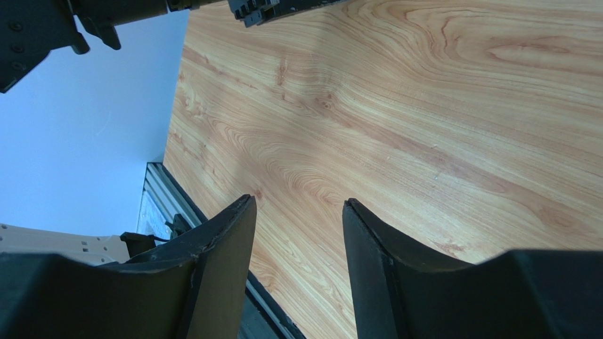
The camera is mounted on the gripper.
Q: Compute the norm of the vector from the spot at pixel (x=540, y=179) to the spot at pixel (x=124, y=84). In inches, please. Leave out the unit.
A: 27.4
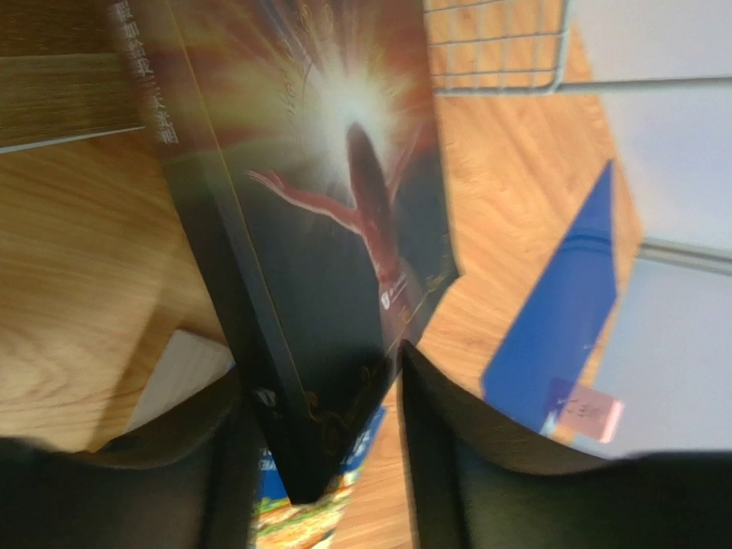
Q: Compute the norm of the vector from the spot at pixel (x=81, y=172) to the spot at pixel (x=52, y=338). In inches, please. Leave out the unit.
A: 2.0
